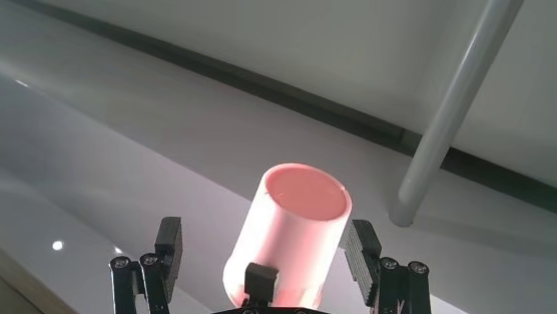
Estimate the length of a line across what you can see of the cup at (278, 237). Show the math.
Actual size ≈ 5.7 cm
Edge pixels: (243, 225), (334, 256)
Apparent size = √((334 − 243)² + (256 − 225)²) = 96 px
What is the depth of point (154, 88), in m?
1.122
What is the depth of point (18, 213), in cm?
145.4
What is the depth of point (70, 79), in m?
1.130
